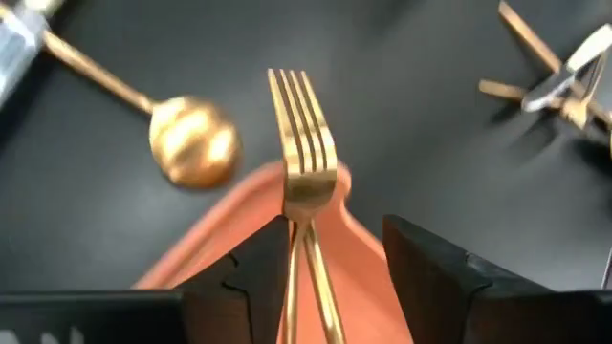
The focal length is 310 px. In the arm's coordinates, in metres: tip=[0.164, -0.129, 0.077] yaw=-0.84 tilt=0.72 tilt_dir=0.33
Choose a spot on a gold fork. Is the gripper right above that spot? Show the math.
Gold fork: at (305, 152)
Going straight down, the gripper lands at: (281, 247)
Error right in the image ≈ -0.017 m (measured parallel to the ground, though from here the point appears right of the landing spot)
Error up in the image ≈ 0.022 m
Image right, in the arm's axes = (cos(yaw), sin(yaw)) = (cos(-0.84), sin(-0.84)) = (0.667, -0.745)
Image up, in the arm's axes = (-sin(yaw), cos(yaw)) = (0.745, 0.667)
Move = error right · image right + error up · image up = -0.017 · (0.667, -0.745) + 0.022 · (0.745, 0.667) = (0.005, 0.027) m
Goal = tip + move = (0.164, -0.129) + (0.005, 0.027) = (0.169, -0.102) m
Length of the move = √(0.005² + 0.027²) = 0.027 m
Lined up (within 0.02 m)? 0.027 ≥ 0.02, so no
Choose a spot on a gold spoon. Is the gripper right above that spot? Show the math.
Gold spoon: at (191, 143)
Going straight down, the gripper lands at: (281, 247)
Error right in the image ≈ -0.056 m
Error up in the image ≈ 0.054 m
Image right, in the arm's axes = (cos(yaw), sin(yaw)) = (cos(-0.84), sin(-0.84)) = (0.667, -0.745)
Image up, in the arm's axes = (-sin(yaw), cos(yaw)) = (0.745, 0.667)
Move = error right · image right + error up · image up = -0.056 · (0.667, -0.745) + 0.054 · (0.745, 0.667) = (0.003, 0.078) m
Goal = tip + move = (0.164, -0.129) + (0.003, 0.078) = (0.167, -0.051) m
Length of the move = √(0.003² + 0.078²) = 0.078 m
Lined up (within 0.02 m)? 0.078 ≥ 0.02, so no
